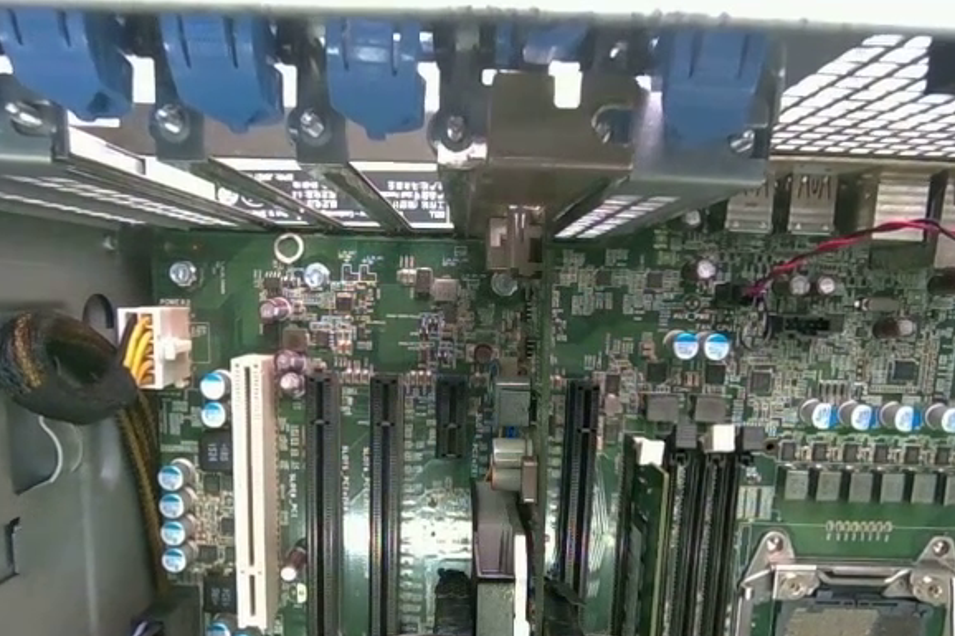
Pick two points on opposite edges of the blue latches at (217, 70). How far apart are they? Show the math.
True span ~ 1.2 cm
Endpoints: (174, 78), (273, 60)
Span in the image = sqrt((273 - 174)**2 + (78 - 60)**2) = 101 px
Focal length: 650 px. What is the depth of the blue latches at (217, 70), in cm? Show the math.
Depth = focal length * true span / span in the image = 650 * 1.2 / 101 = 7.7 cm
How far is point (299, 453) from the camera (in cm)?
21.0
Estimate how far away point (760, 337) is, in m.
0.20
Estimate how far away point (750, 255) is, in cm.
20.2
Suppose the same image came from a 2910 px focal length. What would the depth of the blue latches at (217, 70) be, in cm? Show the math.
Depth = focal length * true span / span in the image = 2910 * 1.2 / 101 = 34.6 cm
